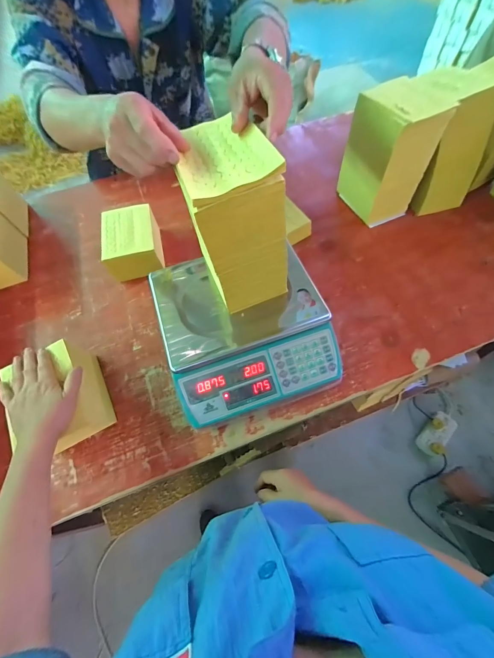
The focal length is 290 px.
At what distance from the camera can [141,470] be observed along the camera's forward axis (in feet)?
1.64

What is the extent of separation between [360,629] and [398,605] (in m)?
0.06

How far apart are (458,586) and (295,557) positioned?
0.13 meters

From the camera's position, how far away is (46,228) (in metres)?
0.80

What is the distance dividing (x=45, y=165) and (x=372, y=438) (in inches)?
114.20

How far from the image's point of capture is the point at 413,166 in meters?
0.62

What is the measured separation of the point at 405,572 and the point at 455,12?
9.489 ft

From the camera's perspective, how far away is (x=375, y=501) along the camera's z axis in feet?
4.09

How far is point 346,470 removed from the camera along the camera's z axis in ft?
4.24

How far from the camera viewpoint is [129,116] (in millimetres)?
319

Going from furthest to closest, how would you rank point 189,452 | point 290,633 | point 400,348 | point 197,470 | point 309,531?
1. point 197,470
2. point 400,348
3. point 189,452
4. point 309,531
5. point 290,633

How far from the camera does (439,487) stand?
1160 mm

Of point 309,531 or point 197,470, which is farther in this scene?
point 197,470

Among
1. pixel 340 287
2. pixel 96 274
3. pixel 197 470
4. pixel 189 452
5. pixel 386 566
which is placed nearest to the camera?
pixel 386 566

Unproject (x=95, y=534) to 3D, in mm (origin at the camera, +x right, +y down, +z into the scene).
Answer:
(-606, 823, 1142)

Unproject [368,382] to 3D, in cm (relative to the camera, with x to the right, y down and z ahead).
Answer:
(23.4, 10.3, 54.9)

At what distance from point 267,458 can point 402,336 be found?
2.854 feet

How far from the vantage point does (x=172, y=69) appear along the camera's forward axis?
673 millimetres

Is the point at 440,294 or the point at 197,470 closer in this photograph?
the point at 440,294

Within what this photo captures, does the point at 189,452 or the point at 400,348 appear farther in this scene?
the point at 400,348

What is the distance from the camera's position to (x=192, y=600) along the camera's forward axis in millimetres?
243

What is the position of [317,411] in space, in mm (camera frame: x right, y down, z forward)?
(132, 154, 533)

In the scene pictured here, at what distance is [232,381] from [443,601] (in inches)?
13.82
